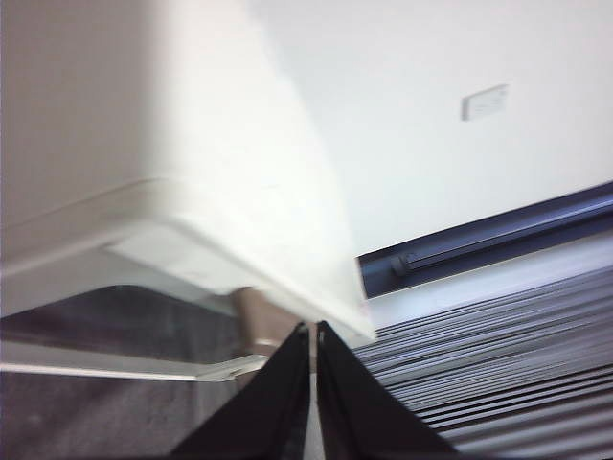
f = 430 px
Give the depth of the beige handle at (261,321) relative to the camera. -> 0.196 metres
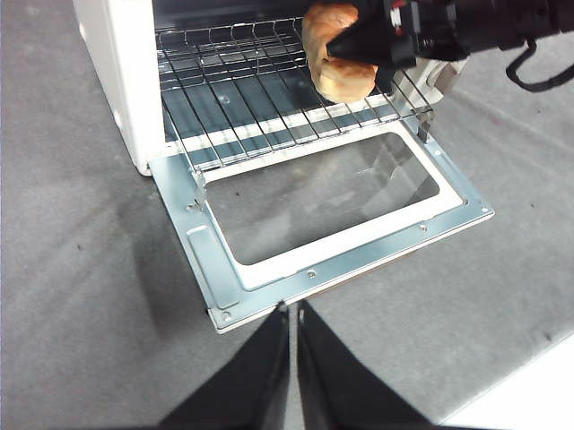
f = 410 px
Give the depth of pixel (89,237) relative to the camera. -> 0.350 metres
